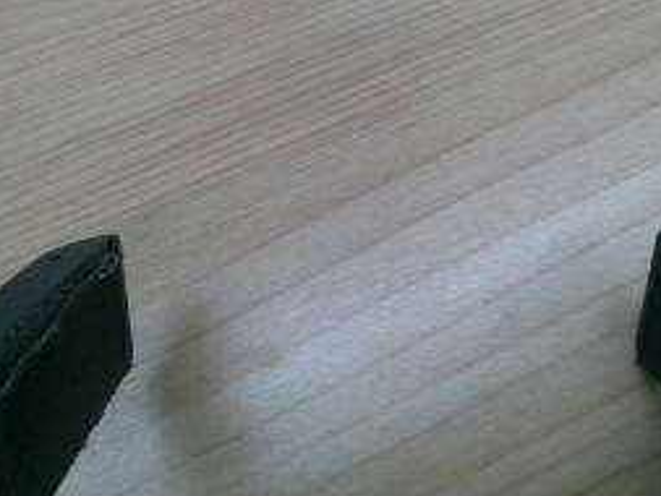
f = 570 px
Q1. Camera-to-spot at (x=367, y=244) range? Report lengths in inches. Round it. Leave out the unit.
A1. 4

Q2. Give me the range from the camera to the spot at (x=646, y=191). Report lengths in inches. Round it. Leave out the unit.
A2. 4

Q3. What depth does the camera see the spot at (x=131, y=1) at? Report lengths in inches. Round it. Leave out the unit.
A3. 5

